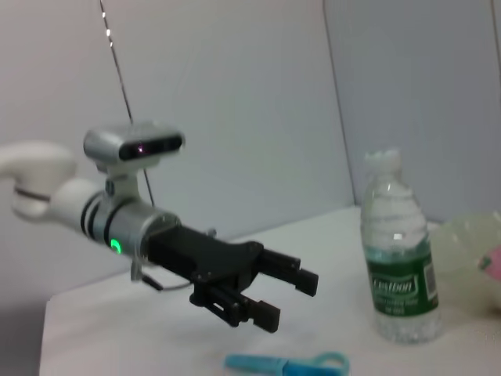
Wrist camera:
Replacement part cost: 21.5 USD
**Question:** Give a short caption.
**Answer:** Robot arm reaching over a white table

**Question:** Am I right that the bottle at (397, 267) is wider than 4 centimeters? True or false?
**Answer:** True.

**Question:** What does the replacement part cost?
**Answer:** 21.5 USD

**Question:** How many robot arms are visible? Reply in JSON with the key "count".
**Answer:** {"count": 1}

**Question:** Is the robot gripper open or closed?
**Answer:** Open

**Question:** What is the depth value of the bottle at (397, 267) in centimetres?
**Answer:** In camera coordinates, the bottle at (397, 267) has a depth of 41.7 centimeters.

